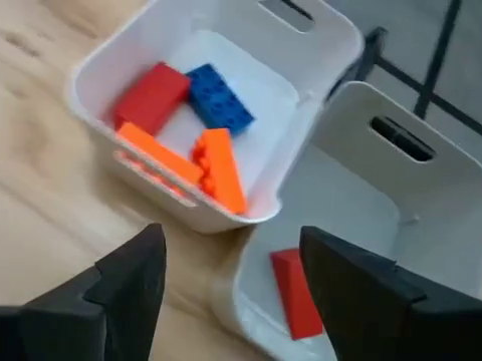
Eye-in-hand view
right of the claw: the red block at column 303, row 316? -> yes
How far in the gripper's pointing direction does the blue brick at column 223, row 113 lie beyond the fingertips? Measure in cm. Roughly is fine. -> 18
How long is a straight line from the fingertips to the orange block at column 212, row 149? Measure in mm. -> 140
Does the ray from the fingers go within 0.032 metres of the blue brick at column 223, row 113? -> yes
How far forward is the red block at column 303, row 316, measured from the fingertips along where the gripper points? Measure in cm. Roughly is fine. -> 10
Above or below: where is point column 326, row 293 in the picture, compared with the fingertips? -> below
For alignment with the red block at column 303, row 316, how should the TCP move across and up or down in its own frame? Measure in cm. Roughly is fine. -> right: 6, down: 12
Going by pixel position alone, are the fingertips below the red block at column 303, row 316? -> no
